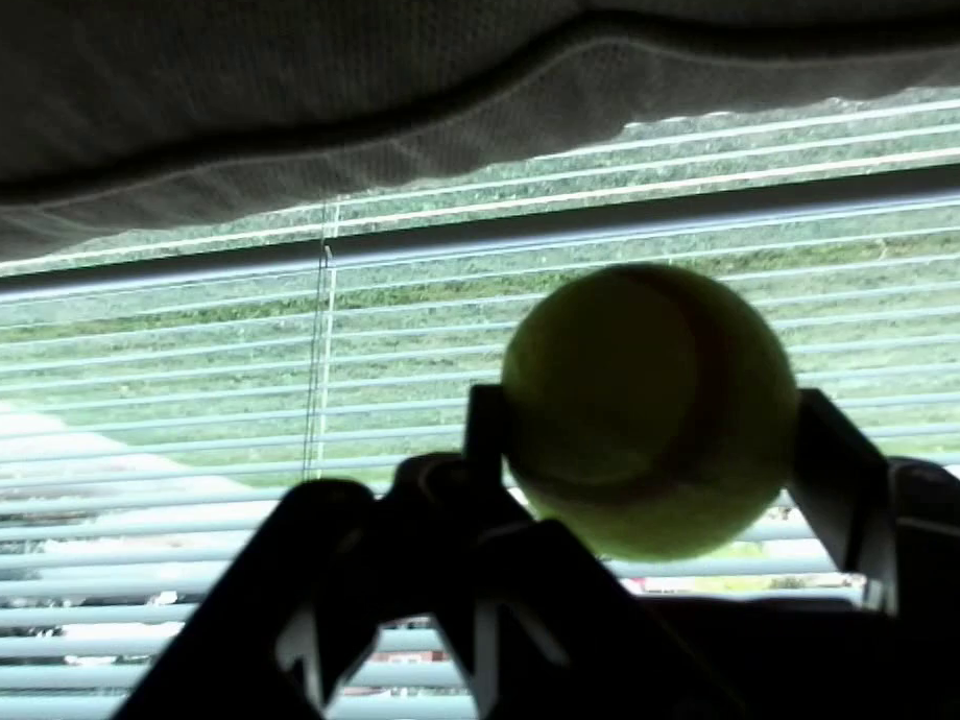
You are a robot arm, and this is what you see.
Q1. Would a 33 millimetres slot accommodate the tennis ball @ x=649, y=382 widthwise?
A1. nope

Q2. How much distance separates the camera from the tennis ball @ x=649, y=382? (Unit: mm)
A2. 135 millimetres

